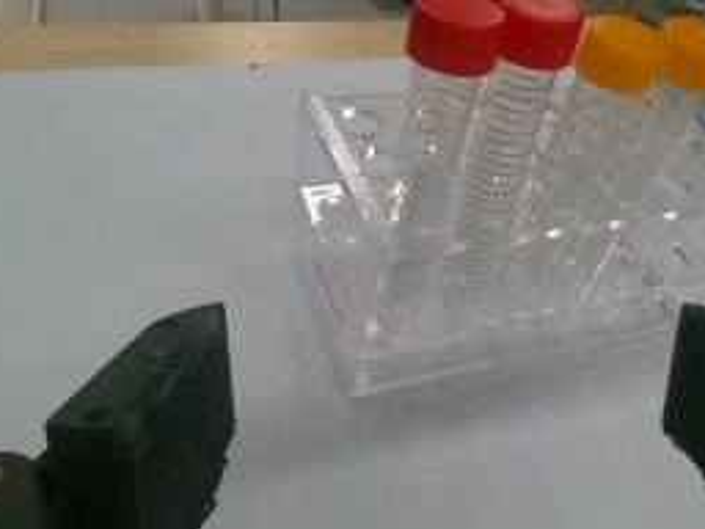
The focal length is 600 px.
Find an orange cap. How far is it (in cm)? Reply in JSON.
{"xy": [698, 45], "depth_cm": 15.1}
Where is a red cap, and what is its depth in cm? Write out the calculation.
Location: (433, 45)
Edges: (408, 38), (499, 38)
Size in pixels = 499 - 408 = 91 px
Physical size ~ 1.9 cm
Distance from the camera = focal length * physical size / size in pixels = 600 * 1.9 / 91 = 12.5 cm
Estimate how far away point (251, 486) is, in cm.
18.5
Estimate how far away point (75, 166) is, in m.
0.271
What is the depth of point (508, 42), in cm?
13.5
